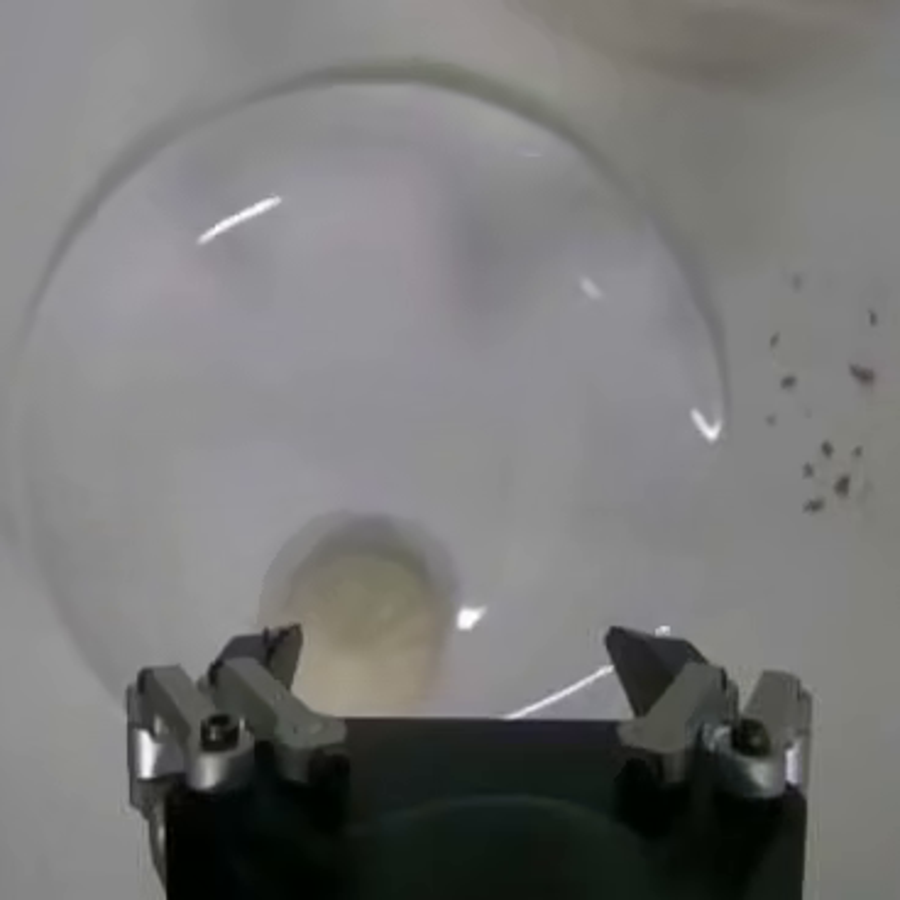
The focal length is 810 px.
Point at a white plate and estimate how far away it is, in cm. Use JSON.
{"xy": [370, 324], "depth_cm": 37.1}
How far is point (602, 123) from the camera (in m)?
0.38
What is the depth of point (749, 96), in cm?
39.2
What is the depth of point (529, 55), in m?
0.38
